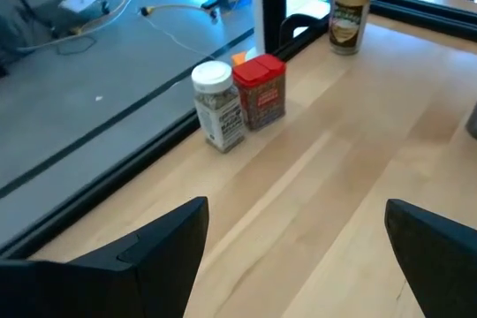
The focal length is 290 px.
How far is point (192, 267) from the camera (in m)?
0.089
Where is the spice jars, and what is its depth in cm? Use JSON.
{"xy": [218, 105], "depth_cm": 32.6}
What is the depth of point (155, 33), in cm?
244.4
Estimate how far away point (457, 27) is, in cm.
53.4
